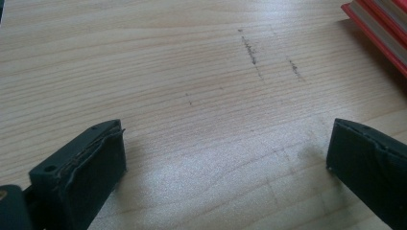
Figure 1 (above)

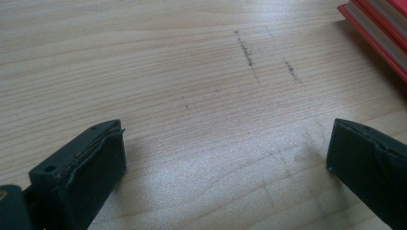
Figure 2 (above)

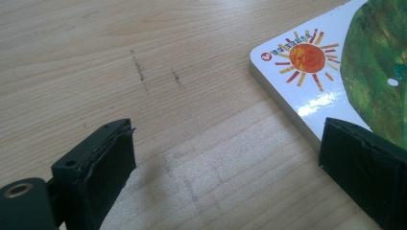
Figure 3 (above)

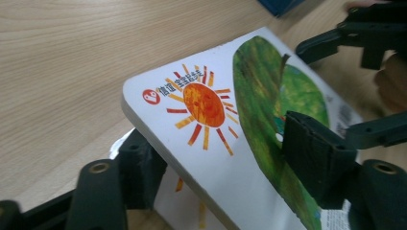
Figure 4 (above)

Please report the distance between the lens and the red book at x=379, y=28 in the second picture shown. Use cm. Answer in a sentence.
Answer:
By my estimate, the red book at x=379, y=28 in the second picture shown is 11.0 cm from the camera.
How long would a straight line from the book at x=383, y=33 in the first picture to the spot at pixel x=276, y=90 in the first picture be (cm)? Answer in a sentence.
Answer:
The spot at pixel x=276, y=90 in the first picture lies at a distance from the book at x=383, y=33 in the first picture of about 6.6 cm.
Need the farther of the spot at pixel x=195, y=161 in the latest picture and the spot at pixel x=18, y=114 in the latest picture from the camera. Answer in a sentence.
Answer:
Depth comparison of the spot at pixel x=195, y=161 in the latest picture and the spot at pixel x=18, y=114 in the latest picture: the farther is the spot at pixel x=18, y=114 in the latest picture.
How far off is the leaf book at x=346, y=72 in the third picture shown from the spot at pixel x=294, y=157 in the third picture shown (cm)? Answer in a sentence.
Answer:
Going straight from the spot at pixel x=294, y=157 in the third picture shown to the leaf book at x=346, y=72 in the third picture shown covers 6.1 cm.
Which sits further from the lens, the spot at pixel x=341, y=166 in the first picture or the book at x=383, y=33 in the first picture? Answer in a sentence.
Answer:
Looking at the book at x=383, y=33 in the first picture and the spot at pixel x=341, y=166 in the first picture, the one further back is the book at x=383, y=33 in the first picture.
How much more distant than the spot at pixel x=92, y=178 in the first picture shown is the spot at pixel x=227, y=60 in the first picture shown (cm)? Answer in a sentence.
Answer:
From the camera, the spot at pixel x=227, y=60 in the first picture shown is more distant than the spot at pixel x=92, y=178 in the first picture shown by 5.8 cm.
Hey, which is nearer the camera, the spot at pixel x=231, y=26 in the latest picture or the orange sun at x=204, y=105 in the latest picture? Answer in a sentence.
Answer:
Out of the spot at pixel x=231, y=26 in the latest picture and the orange sun at x=204, y=105 in the latest picture, closest to the camera is the orange sun at x=204, y=105 in the latest picture.
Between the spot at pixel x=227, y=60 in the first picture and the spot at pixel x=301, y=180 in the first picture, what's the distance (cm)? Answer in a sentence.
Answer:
The spot at pixel x=227, y=60 in the first picture and the spot at pixel x=301, y=180 in the first picture are 7.5 cm apart.
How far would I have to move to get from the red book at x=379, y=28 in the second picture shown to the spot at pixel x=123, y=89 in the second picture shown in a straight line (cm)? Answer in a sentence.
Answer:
The real-world distance between the red book at x=379, y=28 in the second picture shown and the spot at pixel x=123, y=89 in the second picture shown is approximately 14.2 cm.
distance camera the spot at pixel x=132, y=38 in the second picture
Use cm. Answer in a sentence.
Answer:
The spot at pixel x=132, y=38 in the second picture is at a depth of 13.3 cm.
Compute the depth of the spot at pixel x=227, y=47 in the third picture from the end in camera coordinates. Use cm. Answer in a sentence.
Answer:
The camera's distance to the spot at pixel x=227, y=47 in the third picture from the end comes out to 12.9 cm.
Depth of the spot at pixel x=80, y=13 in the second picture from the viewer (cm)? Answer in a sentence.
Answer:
From where the picture was taken, the spot at pixel x=80, y=13 in the second picture is about 14.4 cm away.
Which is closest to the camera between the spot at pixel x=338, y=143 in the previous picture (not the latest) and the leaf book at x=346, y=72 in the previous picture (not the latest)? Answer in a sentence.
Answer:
In the depth comparison of the spot at pixel x=338, y=143 in the previous picture (not the latest) and the leaf book at x=346, y=72 in the previous picture (not the latest), the closer one is the spot at pixel x=338, y=143 in the previous picture (not the latest).
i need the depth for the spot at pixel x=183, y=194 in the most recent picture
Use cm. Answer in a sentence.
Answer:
In camera coordinates, the spot at pixel x=183, y=194 in the most recent picture has a depth of 10.0 cm.
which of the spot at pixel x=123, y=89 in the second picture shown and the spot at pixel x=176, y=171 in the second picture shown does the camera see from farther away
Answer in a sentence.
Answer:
Ranking the spot at pixel x=123, y=89 in the second picture shown and the spot at pixel x=176, y=171 in the second picture shown by depth, the farther comes out as the spot at pixel x=123, y=89 in the second picture shown.
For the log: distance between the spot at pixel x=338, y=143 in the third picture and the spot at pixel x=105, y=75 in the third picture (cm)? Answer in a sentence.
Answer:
The distance of the spot at pixel x=338, y=143 in the third picture from the spot at pixel x=105, y=75 in the third picture is about 13.9 cm.
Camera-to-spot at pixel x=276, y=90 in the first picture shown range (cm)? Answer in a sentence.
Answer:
The spot at pixel x=276, y=90 in the first picture shown sits 11.4 cm from the camera.
